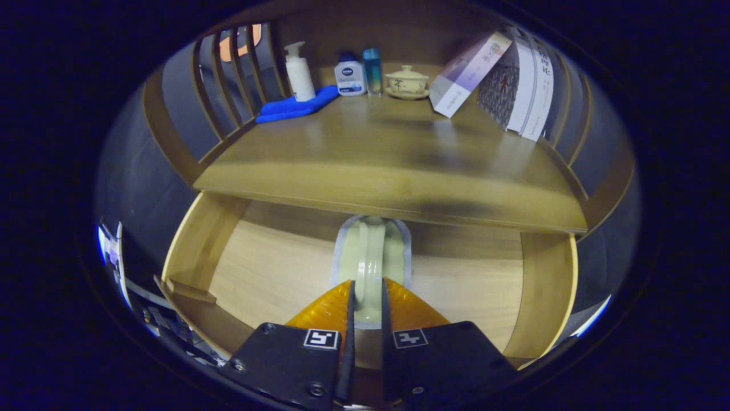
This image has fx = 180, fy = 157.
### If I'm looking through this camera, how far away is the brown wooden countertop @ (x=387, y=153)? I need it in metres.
That's 0.175 m.

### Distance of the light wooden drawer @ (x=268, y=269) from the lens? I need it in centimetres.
It's roughly 22.4 cm from the lens.

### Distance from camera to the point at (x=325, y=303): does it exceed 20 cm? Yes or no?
No.

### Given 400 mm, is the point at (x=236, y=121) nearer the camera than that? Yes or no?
Yes.

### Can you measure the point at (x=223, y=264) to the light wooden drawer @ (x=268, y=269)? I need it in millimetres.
It's about 106 mm.

